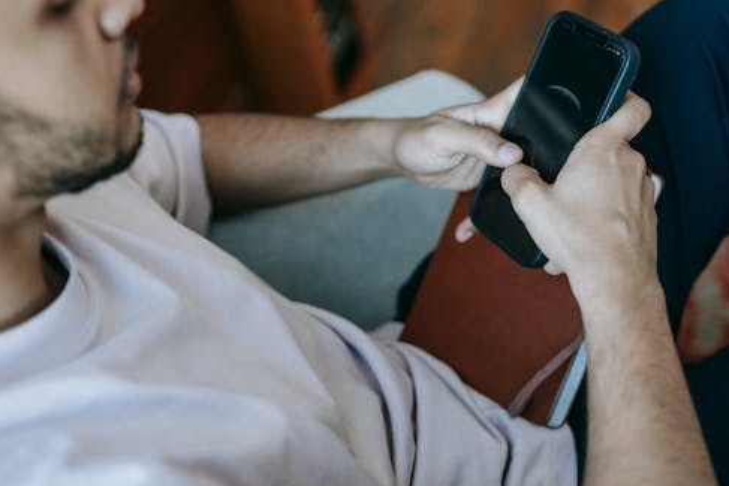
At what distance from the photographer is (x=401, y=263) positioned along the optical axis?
1.13m

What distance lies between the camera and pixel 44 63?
1.99 feet

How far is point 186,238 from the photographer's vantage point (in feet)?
2.91

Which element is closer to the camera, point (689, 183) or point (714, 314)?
point (689, 183)

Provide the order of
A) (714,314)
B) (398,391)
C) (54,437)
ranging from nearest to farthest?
(54,437), (398,391), (714,314)

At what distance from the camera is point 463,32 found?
241cm

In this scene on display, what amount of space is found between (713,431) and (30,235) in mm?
640

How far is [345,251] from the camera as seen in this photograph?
113 cm

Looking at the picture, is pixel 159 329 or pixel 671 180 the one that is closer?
pixel 159 329

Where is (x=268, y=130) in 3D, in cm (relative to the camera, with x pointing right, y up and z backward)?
(-11, 13, -112)

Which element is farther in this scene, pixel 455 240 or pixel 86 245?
pixel 455 240

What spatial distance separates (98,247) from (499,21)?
5.87 feet

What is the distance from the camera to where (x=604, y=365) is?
0.75m

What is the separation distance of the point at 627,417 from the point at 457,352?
27cm

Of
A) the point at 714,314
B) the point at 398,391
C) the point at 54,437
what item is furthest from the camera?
the point at 714,314

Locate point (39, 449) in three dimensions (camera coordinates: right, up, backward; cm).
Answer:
(-20, -13, -61)

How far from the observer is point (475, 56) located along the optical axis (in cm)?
230

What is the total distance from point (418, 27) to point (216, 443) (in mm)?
1955

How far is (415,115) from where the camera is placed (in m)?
1.20

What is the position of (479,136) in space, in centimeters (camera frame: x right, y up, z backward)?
(11, 10, -90)

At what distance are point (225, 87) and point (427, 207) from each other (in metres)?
1.04

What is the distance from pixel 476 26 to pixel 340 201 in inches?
55.0

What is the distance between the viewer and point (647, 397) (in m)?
0.72
